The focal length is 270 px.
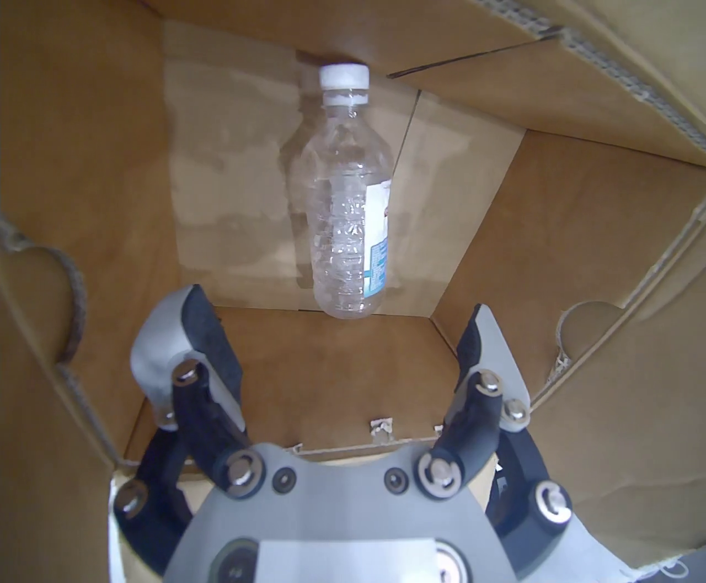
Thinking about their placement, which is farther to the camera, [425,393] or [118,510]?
[425,393]

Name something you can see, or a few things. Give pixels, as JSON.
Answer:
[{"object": "clear plastic bottle", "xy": [348, 221]}]

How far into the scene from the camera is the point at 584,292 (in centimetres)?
17.6

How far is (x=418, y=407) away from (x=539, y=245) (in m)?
0.166

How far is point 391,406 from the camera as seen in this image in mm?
218

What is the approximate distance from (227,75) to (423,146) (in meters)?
0.151

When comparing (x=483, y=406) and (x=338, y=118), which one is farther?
(x=338, y=118)

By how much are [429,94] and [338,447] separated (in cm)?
26.8

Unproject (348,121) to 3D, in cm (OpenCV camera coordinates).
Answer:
(0.3, -10.9, 16.4)

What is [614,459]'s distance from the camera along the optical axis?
166 millimetres

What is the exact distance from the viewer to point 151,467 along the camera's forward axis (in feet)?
0.240

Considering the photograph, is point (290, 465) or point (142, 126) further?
point (142, 126)

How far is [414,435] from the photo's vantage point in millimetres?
200

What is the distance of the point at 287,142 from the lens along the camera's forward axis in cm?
19.3

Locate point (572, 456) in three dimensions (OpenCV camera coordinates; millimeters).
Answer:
(177, 127, 189)

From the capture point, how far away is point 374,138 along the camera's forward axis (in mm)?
170

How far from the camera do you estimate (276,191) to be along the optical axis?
8.34 inches

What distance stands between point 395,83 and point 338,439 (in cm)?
26.1
